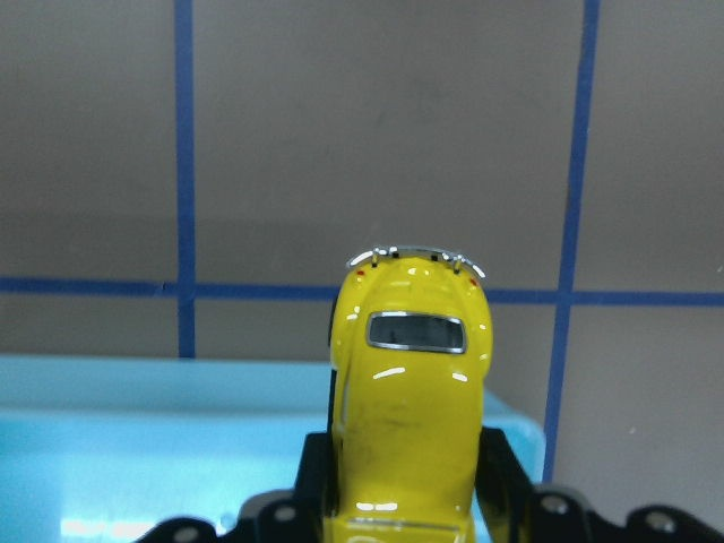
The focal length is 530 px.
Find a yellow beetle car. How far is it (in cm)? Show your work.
Location: (411, 336)
Edges: (334, 393), (482, 398)
Apparent size = √((482 - 334)² + (398 - 393)²) = 148 px
Real size ≈ 4.2 cm
Depth = focal length · real size / apparent size = 530 · 4.2 / 148 = 15.0 cm
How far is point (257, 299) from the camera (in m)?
0.328
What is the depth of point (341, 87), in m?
0.312
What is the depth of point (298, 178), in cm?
31.9
